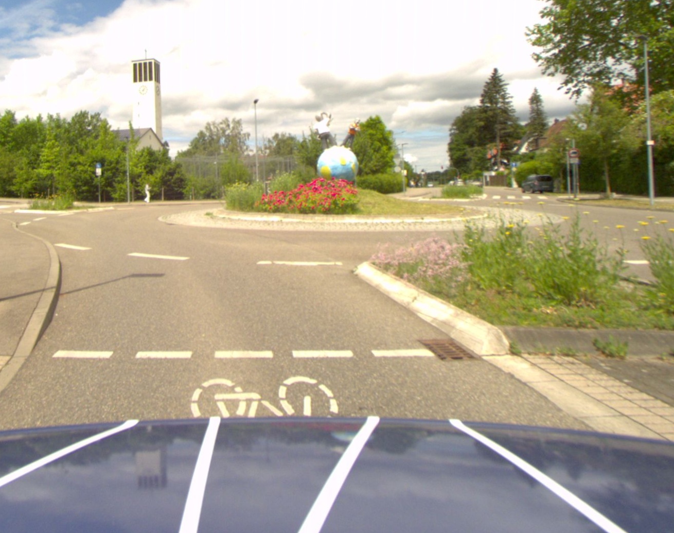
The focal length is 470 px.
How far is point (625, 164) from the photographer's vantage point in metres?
38.6

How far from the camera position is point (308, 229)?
1536 cm

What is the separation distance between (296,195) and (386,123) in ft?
139

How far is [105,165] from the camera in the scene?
3481 cm

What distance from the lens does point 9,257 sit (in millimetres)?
8534

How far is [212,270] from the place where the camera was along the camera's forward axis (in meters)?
8.52

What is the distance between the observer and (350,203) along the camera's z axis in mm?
17857

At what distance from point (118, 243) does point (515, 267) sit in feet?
32.5

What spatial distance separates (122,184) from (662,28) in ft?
127

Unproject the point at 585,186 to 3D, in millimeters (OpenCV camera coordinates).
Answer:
(20785, -7548, 47671)

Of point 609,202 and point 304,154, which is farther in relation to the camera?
point 304,154

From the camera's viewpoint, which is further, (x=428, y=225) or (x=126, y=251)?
(x=428, y=225)

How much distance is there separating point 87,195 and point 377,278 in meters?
34.5

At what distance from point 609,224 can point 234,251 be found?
1316 centimetres

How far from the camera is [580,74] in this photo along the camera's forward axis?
44.1 metres

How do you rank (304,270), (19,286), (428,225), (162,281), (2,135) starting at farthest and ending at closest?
1. (2,135)
2. (428,225)
3. (304,270)
4. (162,281)
5. (19,286)

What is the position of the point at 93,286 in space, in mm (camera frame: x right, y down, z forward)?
(-3909, 395, 6984)

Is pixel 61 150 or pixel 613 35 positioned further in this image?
pixel 613 35

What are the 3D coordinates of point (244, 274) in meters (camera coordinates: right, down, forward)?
(-1.68, 0.15, 8.23)

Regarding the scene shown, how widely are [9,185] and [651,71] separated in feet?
162

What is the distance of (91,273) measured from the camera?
798 cm

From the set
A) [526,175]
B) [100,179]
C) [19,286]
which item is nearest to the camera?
[19,286]

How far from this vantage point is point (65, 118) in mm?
42992
